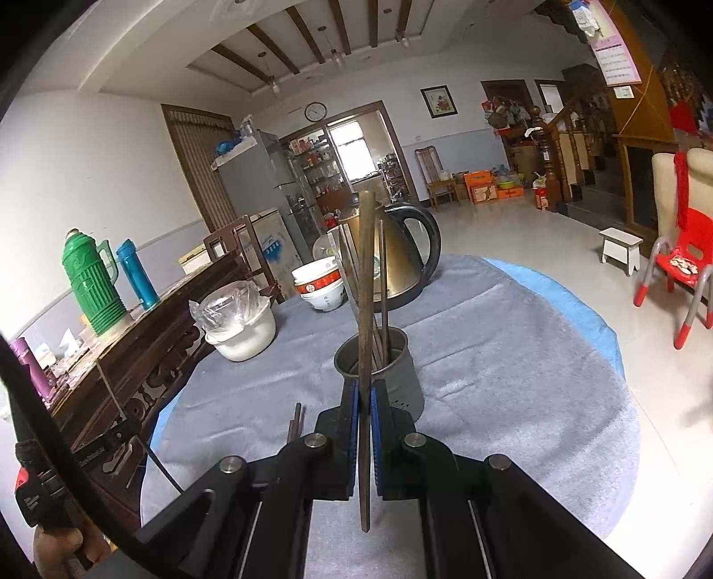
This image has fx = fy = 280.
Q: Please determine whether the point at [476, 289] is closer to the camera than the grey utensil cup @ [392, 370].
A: No.
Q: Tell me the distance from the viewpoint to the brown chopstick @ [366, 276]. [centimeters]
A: 10.5 centimeters.
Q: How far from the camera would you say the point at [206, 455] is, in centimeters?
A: 34.9 centimeters, roughly.
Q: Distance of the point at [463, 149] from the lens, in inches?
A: I'd estimate 147.8 inches.
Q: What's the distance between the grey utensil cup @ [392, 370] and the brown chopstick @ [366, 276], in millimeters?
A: The distance is about 169 millimeters.
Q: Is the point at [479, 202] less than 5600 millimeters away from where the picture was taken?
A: Yes.
